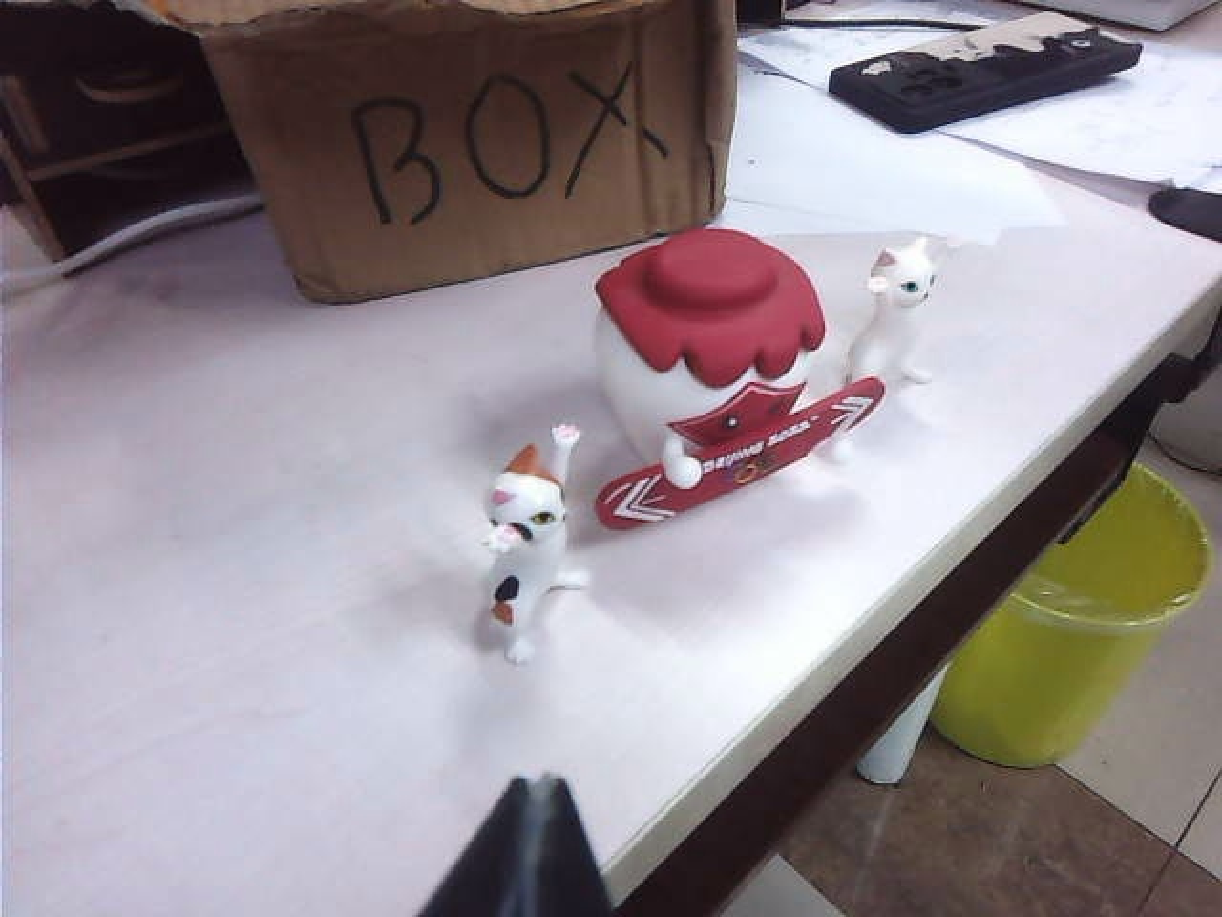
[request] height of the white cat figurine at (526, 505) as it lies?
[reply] 5.1 cm
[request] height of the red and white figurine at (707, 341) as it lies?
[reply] 7.2 cm
